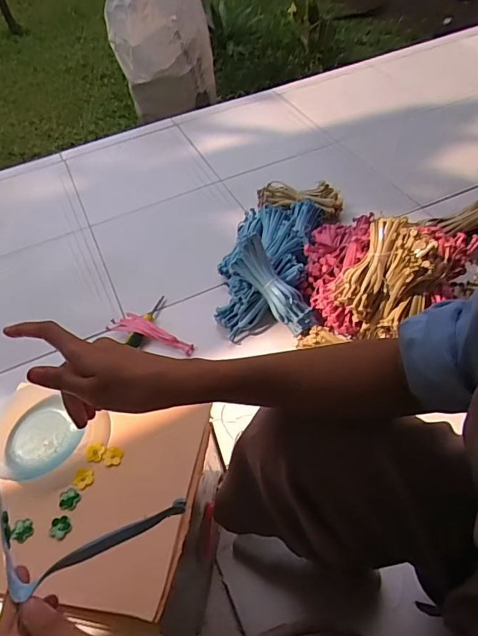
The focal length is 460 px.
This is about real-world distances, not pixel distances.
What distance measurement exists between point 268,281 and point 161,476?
18.20 inches

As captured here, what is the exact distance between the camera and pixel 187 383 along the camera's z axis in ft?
1.129

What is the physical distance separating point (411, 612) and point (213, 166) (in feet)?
3.781

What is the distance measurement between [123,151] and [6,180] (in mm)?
354

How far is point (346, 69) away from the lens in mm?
1560

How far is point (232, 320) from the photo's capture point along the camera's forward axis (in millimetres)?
927

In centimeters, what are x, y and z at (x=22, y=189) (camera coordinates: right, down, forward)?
(-62.9, -37.3, 132.8)

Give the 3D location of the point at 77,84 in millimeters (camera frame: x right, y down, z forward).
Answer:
(-785, -1135, 2217)

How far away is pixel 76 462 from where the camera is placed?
541 mm

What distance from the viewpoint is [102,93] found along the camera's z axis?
7.050 ft

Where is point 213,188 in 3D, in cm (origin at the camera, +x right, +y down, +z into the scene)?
(-6.9, -35.3, 124.7)

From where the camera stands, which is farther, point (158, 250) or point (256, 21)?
point (256, 21)

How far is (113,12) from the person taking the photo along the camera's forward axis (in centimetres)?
152.7

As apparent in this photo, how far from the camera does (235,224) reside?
1174 mm

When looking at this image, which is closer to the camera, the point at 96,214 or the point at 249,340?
the point at 249,340

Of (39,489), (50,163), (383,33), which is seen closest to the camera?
(39,489)

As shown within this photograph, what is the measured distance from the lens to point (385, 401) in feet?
1.220

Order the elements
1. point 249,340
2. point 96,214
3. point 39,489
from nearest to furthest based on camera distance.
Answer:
point 39,489
point 249,340
point 96,214

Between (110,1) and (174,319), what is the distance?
1187 millimetres

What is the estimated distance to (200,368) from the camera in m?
0.356

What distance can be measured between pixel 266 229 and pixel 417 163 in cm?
58.6

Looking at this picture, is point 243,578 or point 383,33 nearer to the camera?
point 243,578

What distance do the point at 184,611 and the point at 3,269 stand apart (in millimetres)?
987
